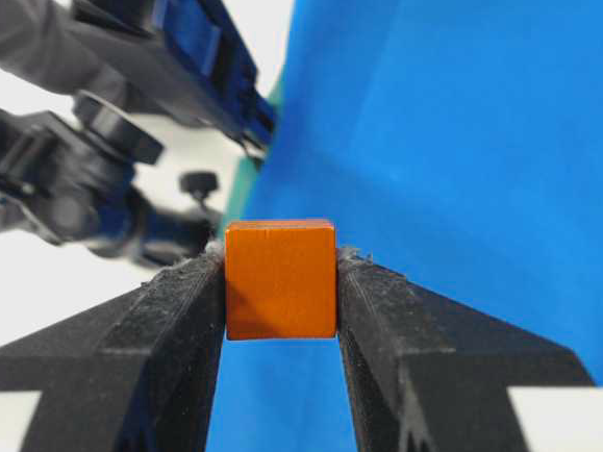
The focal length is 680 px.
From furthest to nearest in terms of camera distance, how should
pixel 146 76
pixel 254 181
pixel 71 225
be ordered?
pixel 254 181 > pixel 71 225 > pixel 146 76

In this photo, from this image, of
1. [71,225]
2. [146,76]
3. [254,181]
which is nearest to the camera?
[146,76]

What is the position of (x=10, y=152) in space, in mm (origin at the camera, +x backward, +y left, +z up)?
(-282, 122, 31)

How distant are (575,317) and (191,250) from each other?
0.223m

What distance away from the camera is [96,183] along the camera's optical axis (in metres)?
0.283

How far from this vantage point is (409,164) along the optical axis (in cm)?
40.5

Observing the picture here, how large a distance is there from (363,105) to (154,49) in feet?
0.760

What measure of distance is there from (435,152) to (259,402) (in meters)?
0.182

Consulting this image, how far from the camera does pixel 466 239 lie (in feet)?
1.302

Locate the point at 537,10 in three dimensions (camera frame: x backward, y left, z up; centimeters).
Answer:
(-39.8, -13.7, 12.5)

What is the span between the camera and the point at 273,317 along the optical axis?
149mm

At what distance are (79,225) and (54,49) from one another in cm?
41.7

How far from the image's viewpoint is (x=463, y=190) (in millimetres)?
399

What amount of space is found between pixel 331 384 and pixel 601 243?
173mm

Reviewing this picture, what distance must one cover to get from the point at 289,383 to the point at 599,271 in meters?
0.188

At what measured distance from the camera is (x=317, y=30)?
0.412 meters

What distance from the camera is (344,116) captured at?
0.411 m

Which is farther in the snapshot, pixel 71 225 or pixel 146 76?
pixel 71 225

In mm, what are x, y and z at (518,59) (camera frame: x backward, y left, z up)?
(-399, -126, 97)

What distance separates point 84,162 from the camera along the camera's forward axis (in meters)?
0.283

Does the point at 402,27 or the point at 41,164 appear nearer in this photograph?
the point at 41,164

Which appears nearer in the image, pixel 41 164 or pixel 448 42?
pixel 41 164

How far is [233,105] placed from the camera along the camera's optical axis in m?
0.284
